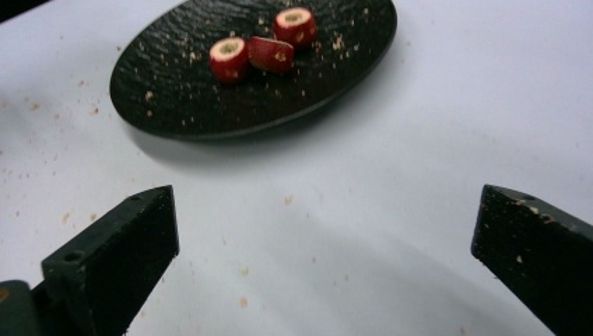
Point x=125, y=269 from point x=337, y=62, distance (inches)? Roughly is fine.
7in
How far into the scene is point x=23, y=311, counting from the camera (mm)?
49mm
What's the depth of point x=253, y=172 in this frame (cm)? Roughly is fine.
17cm
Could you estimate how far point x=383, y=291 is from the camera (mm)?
120mm
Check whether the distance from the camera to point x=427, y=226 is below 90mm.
Nope
